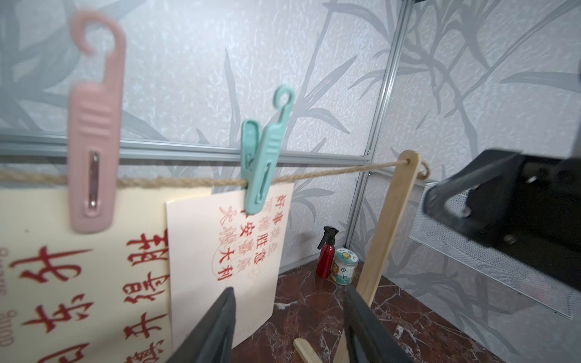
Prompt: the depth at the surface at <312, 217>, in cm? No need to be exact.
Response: Depth: 80 centimeters.

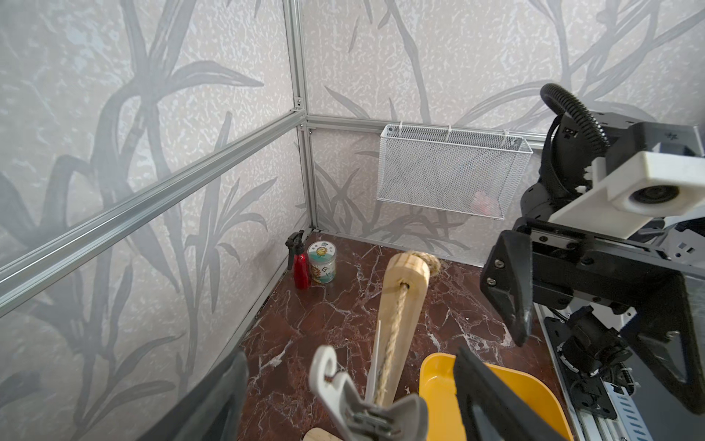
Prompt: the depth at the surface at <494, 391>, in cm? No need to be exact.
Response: Depth: 7 centimeters.

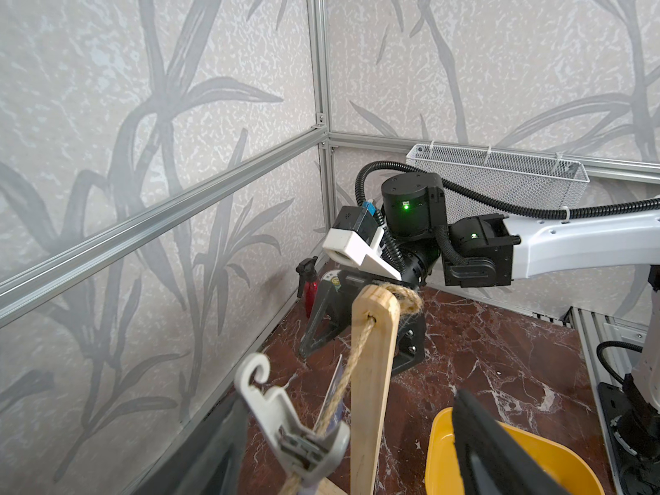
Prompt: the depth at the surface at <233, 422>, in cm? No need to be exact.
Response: Depth: 9 centimeters.

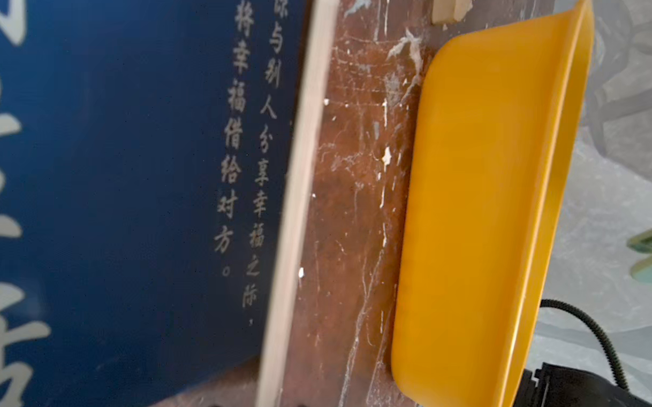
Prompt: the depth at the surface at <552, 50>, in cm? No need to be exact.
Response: Depth: 18 centimeters.

